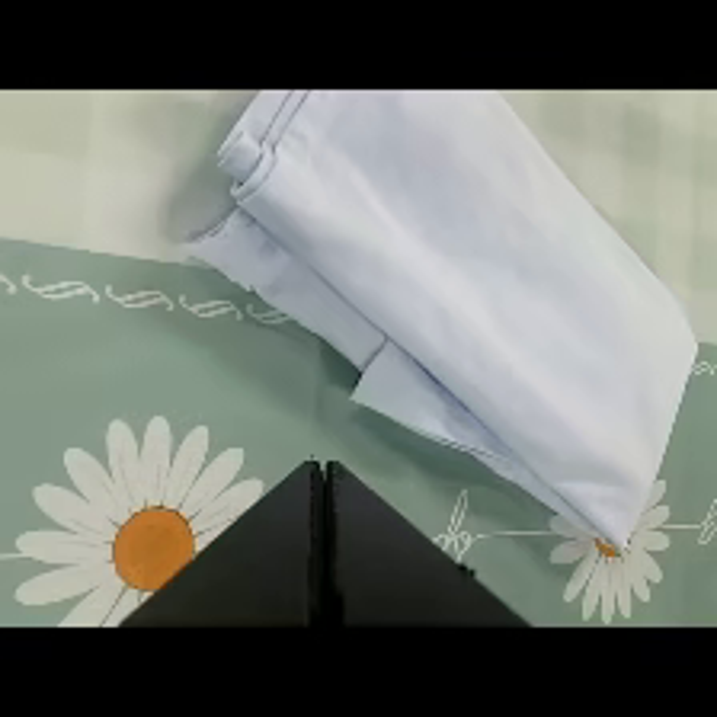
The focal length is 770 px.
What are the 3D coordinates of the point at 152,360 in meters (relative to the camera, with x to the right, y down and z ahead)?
(-0.083, -0.005, 0.351)

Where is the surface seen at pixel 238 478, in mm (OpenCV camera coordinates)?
(-46, 52, 371)

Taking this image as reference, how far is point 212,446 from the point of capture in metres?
0.365

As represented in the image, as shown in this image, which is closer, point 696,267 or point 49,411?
point 49,411

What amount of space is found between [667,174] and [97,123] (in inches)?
15.51

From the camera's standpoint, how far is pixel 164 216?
35.5 centimetres

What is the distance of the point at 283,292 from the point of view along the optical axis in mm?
385

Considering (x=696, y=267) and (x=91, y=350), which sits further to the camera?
(x=696, y=267)

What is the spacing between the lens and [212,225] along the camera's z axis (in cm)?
36.7

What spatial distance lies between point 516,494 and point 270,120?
261 mm

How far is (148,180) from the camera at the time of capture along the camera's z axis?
351 mm

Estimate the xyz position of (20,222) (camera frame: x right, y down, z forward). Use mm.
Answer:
(-132, -63, 323)

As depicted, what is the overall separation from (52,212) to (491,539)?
0.977 feet

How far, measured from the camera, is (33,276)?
12.81 inches

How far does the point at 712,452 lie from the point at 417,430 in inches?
11.21

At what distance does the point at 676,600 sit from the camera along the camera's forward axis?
541mm

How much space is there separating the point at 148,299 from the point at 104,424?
60mm

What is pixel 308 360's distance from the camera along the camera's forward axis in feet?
1.289

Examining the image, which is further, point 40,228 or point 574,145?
point 574,145

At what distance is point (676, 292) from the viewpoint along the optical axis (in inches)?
21.34

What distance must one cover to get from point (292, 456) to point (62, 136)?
0.182 m
